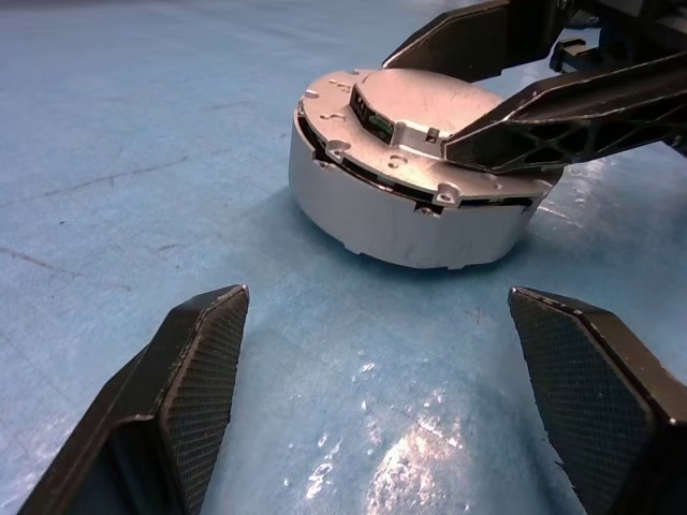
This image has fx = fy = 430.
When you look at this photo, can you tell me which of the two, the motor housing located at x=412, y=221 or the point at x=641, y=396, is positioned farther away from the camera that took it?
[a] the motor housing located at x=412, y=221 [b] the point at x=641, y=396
[a]
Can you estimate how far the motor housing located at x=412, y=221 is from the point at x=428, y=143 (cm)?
2.3 cm
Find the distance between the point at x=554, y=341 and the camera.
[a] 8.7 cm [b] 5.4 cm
[a]
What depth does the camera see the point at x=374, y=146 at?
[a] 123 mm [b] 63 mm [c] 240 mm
[a]
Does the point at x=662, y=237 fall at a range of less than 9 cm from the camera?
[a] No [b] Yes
[a]
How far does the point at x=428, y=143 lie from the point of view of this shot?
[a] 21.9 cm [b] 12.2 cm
[b]
